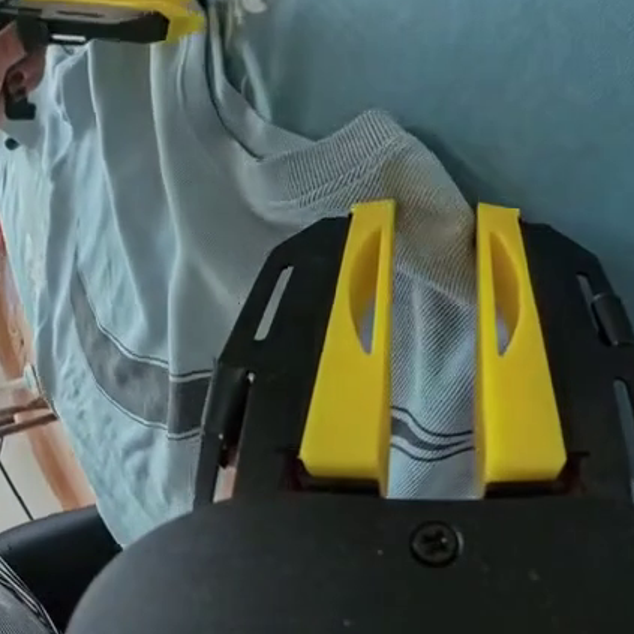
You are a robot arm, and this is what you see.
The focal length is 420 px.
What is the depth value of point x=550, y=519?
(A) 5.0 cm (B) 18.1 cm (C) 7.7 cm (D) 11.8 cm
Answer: A
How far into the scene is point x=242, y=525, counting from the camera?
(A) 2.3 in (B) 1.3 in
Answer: A
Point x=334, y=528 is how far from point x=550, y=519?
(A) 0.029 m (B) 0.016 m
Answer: A
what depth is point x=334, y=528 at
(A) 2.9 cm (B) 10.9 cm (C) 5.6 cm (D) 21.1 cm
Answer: C
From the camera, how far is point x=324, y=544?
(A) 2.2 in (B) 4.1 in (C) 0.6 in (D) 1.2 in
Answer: A
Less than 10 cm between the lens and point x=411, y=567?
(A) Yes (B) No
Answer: A
